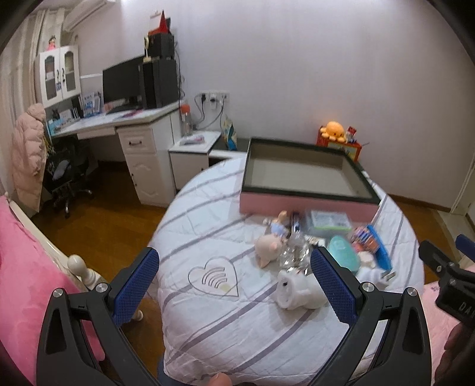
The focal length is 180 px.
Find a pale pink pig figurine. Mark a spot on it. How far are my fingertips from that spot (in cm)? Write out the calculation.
Where the fingertips would meet: at (233, 243), depth ≈ 13.1 cm
Pale pink pig figurine: at (269, 246), depth ≈ 23.6 cm
Forward = object depth − fingertip depth = 23.6 − 13.1 = 10.5 cm
Right of the fingertips ≈ 4.9 cm
Down from the fingertips ≈ 3.3 cm
Straight-line distance = √(forward² + right² + down²) = √(10.5² + 4.9² + 3.3²) = 12.0 cm
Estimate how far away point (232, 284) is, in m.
0.22
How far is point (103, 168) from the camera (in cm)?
193.0
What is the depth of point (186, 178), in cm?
135.2
